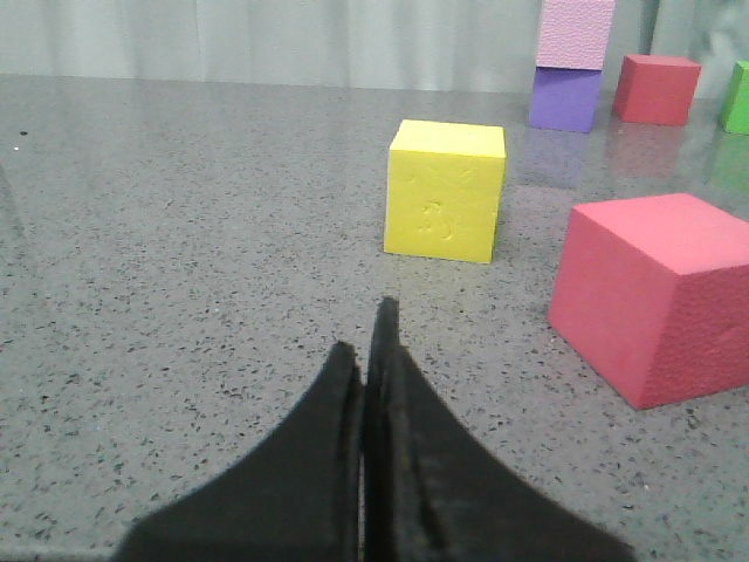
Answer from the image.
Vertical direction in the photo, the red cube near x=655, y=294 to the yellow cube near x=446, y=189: up.
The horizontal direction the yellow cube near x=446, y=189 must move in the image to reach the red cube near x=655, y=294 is right.
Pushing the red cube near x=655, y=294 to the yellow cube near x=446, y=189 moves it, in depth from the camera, farther
